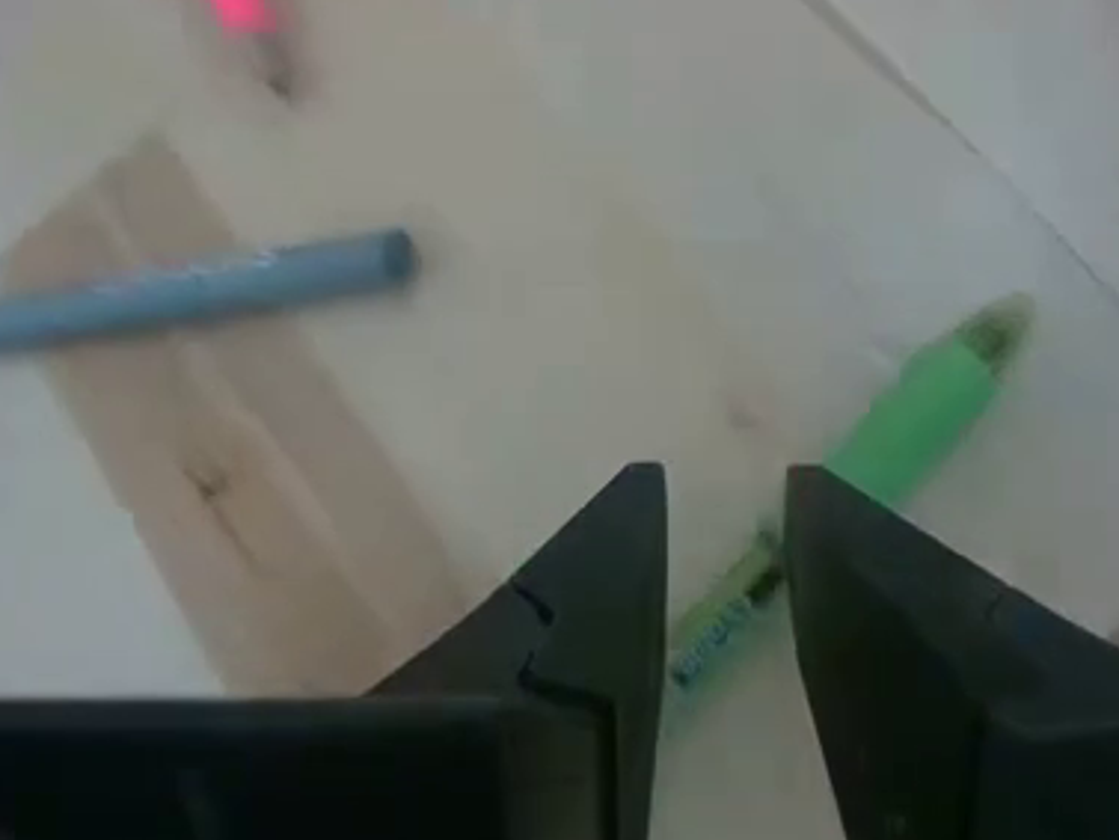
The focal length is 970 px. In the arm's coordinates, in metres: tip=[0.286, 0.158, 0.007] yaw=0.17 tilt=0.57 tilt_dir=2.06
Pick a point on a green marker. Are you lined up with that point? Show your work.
Green marker: pixel (906, 434)
Going straight down, the gripper lands at: (747, 501)
Error right in the image ≈ 0.021 m
Error up in the image ≈ 0.009 m
Image right, in the arm's axes = (cos(yaw), sin(yaw)) = (cos(0.17), sin(0.17)) = (0.986, 0.169)
Image up, in the arm's axes = (-sin(yaw), cos(yaw)) = (-0.169, 0.986)
Move = error right × image right + error up × image up = 0.021 × (0.986, 0.169) + 0.009 × (-0.169, 0.986) = (0.019, 0.012) m
Goal = tip + move = (0.286, 0.158) + (0.019, 0.012) = (0.305, 0.170) m
Distance to move = √(0.019² + 0.012²) = 0.022 m
Lined up (within 0.02 m)? 0.022 ≥ 0.02, so no
